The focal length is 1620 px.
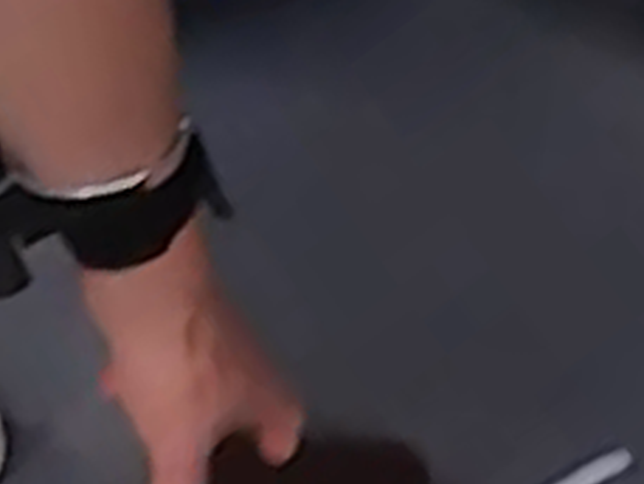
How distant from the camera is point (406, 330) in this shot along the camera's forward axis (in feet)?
3.343

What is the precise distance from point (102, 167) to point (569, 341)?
0.567 meters

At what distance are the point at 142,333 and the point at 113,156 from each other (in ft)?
0.319

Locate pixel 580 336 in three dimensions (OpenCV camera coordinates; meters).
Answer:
(0.158, 0.058, 0.990)

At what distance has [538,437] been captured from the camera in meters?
0.944

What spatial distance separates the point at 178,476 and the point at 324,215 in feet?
1.710

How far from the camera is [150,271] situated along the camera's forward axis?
1.773 ft

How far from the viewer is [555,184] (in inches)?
42.16

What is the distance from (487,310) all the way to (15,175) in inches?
22.29

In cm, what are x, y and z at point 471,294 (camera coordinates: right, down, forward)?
(9.4, 3.3, 102.6)

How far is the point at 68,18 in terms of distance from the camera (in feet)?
1.366

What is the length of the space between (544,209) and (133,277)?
1.809 ft

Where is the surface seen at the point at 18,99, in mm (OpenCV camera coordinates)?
(-82, -38, 440)

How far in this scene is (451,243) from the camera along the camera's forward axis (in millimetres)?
1053

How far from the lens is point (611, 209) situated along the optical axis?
1.035 meters

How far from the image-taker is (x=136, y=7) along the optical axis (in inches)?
16.75

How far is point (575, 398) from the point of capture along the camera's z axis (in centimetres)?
96.1
